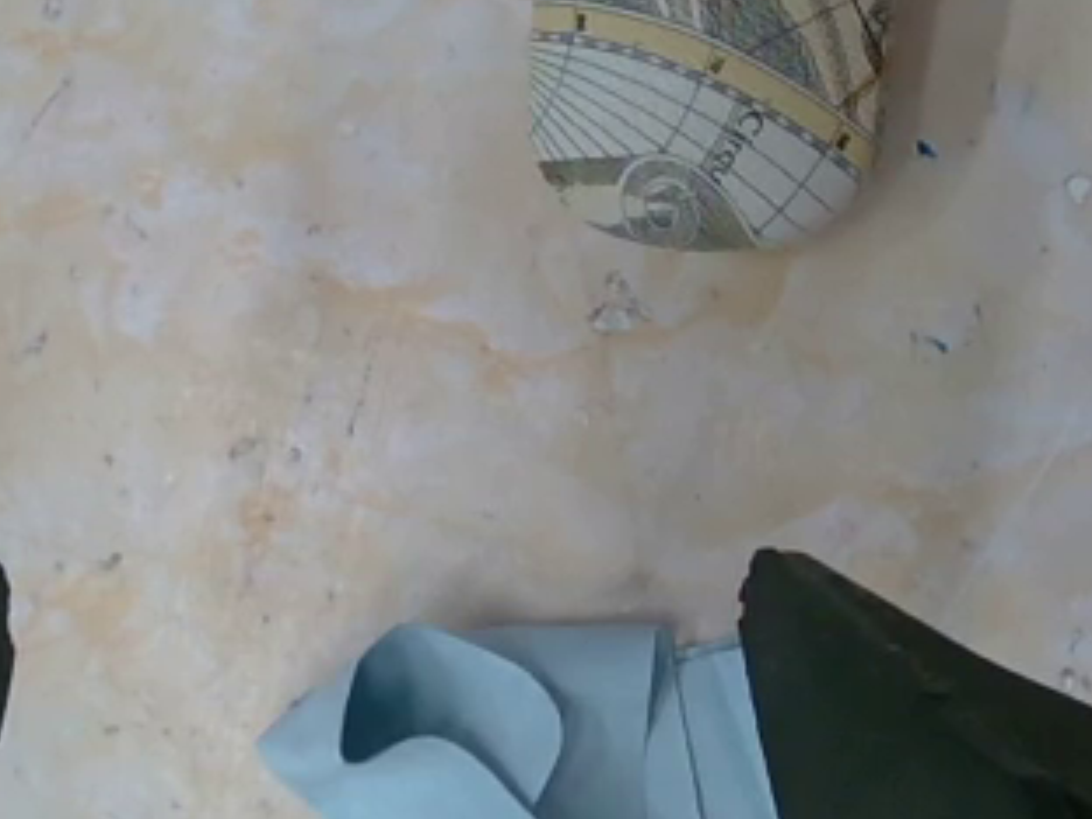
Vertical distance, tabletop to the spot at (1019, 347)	0.000 metres
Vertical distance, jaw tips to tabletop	0.121 metres
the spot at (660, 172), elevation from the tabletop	0.033 metres
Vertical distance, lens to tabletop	0.256 metres
